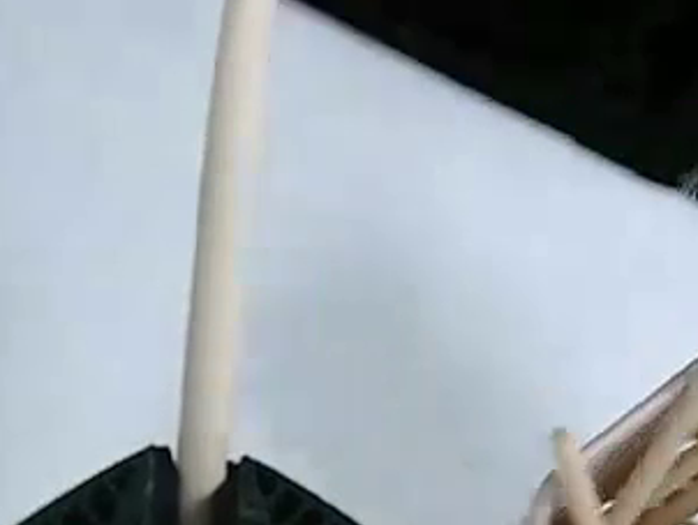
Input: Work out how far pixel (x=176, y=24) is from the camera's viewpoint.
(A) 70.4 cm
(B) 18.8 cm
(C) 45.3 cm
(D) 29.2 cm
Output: C
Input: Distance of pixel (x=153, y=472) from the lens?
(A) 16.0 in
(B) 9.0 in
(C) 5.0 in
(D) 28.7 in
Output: C
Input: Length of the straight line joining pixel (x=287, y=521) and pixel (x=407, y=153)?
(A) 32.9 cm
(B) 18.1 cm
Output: A
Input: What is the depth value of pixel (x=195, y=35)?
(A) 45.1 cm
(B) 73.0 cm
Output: A
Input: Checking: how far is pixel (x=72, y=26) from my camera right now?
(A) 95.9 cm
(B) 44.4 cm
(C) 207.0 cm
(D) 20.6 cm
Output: B
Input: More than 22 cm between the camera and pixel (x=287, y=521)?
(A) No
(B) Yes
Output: A
